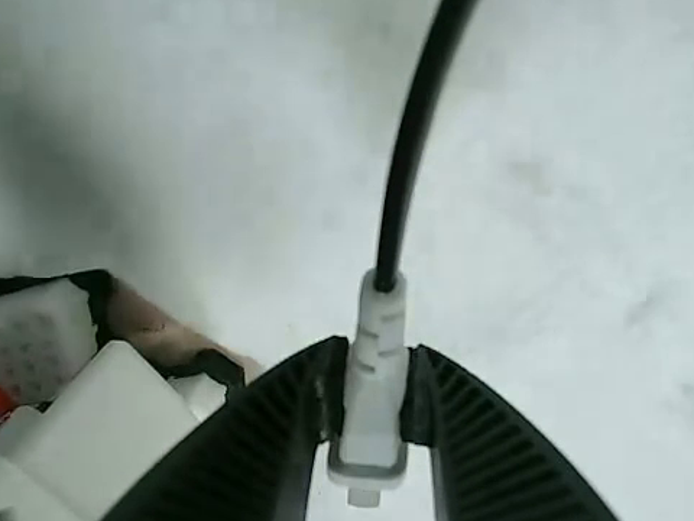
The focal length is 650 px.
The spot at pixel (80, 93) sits 18.4 centimeters from the camera.
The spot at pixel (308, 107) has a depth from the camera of 16.7 centimeters.
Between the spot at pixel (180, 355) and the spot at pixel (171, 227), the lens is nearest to the spot at pixel (171, 227).
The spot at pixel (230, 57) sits 16.6 centimeters from the camera.
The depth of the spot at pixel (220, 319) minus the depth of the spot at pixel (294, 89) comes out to 4.8 centimeters.
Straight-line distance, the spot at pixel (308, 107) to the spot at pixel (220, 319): 8.0 centimeters.
